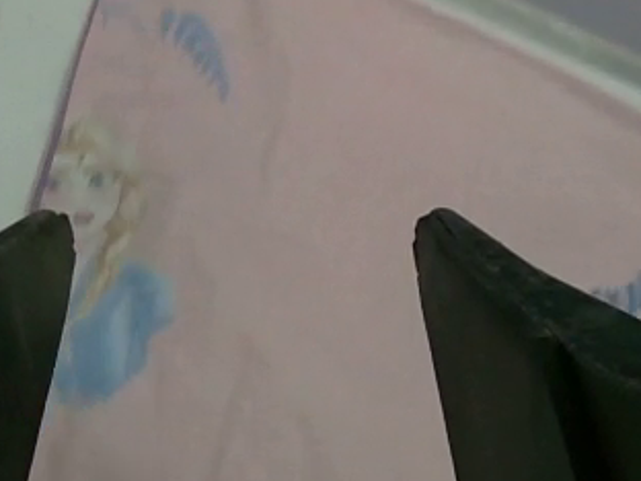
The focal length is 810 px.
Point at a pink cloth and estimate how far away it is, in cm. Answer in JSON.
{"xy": [274, 109], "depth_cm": 50.0}
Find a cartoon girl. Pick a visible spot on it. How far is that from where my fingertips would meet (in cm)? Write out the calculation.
Where the fingertips would meet: pixel (241, 220), depth ≈ 14.9 cm
Cartoon girl: pixel (118, 307), depth ≈ 42.9 cm
Forward = object depth - fingertip depth = 42.9 - 14.9 = 28.0 cm
Right of the fingertips ≈ -7.7 cm
Down from the fingertips ≈ 7.7 cm
Total distance = sqrt(forward^2 + right^2 + down^2) = sqrt(28.0^2 + (-7.7)^2 + 7.7^2) = 30.0 cm
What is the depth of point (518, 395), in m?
0.088
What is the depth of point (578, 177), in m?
0.579
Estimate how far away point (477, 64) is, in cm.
57.9
